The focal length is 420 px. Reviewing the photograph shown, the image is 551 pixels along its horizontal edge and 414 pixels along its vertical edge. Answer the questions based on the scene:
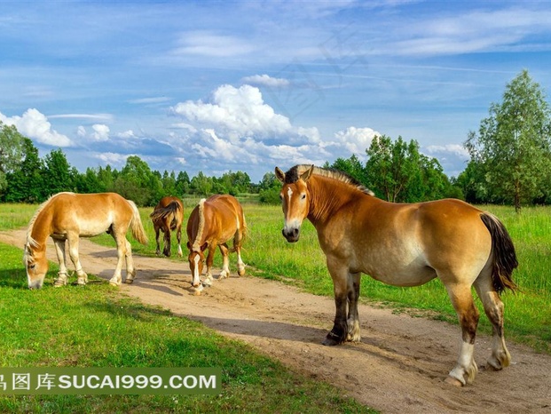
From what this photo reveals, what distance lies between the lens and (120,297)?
31.1ft

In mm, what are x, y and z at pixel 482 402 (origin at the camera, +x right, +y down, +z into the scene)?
(2409, 2282, 4940)

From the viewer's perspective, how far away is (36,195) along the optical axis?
5975cm

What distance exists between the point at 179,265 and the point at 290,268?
3.86 meters

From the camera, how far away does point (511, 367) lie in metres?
6.07

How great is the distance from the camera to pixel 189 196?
6680cm

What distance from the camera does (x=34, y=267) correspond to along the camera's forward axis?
9484mm

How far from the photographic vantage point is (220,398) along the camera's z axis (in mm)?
4598

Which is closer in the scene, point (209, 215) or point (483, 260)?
point (483, 260)

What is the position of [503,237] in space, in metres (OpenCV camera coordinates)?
(2.95, 0.40, 5.49)

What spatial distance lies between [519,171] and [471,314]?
1138 inches

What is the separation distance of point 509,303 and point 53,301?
967 cm

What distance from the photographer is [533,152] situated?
29.3 m

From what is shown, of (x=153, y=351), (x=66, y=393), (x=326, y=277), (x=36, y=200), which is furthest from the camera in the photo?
(x=36, y=200)

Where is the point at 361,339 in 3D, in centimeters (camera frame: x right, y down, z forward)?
(142, 220, 697)

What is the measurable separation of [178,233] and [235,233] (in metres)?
4.94

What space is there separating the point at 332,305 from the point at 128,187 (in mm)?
51352

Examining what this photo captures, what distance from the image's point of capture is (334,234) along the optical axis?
6480mm

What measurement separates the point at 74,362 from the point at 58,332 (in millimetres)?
1398

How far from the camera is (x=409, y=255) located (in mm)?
5698

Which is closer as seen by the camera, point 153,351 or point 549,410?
point 549,410

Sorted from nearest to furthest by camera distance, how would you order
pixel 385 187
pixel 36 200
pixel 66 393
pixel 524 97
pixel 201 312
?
1. pixel 66 393
2. pixel 201 312
3. pixel 524 97
4. pixel 385 187
5. pixel 36 200
